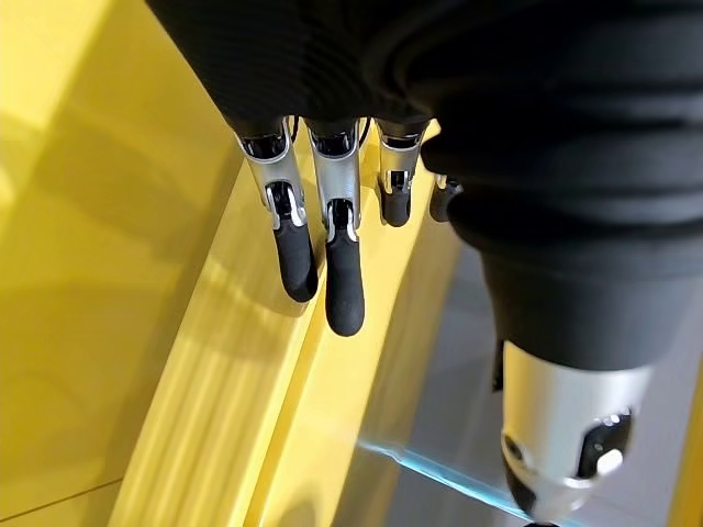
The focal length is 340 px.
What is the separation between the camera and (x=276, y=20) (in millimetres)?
60

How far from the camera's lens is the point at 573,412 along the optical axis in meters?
0.07

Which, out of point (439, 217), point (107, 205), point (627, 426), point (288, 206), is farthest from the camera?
point (107, 205)

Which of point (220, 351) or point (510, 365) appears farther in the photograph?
point (220, 351)

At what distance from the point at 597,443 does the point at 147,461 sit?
16.1cm

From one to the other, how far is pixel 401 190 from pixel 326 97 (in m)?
0.08

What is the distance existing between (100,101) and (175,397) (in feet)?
0.72

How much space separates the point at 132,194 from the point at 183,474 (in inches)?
9.14

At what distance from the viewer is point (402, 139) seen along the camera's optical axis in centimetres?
13.1

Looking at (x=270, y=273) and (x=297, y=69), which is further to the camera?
(x=270, y=273)

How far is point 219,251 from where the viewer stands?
0.484ft

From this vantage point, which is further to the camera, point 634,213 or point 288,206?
point 288,206

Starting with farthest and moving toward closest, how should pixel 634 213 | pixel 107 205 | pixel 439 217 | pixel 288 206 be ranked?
pixel 107 205, pixel 439 217, pixel 288 206, pixel 634 213

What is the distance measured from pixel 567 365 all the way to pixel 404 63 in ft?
0.19

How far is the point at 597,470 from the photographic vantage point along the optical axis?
0.235ft

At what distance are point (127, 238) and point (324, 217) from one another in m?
0.24

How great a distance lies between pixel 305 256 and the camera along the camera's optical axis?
13.1cm

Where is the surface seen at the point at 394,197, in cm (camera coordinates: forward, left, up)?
(15.8, -1.6, 4.0)

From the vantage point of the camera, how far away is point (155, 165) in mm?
289

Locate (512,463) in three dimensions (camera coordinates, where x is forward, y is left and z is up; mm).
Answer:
(81, -36, -43)

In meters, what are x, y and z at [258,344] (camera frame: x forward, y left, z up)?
(0.139, 0.041, -0.025)

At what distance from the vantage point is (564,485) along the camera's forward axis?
0.07m

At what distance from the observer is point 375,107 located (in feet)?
0.26
